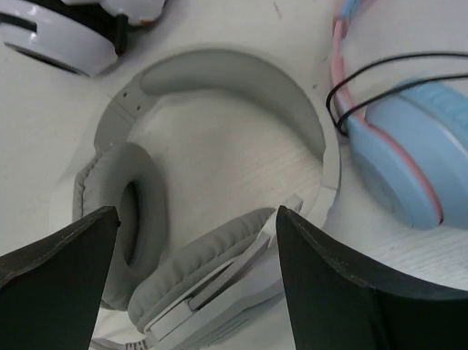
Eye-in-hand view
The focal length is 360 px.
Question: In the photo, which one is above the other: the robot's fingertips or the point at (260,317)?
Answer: the robot's fingertips

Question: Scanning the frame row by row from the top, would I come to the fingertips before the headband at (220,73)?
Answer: no

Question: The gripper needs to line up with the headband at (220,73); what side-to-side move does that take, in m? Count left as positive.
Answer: -0.012

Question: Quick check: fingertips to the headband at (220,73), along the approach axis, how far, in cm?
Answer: 13.6

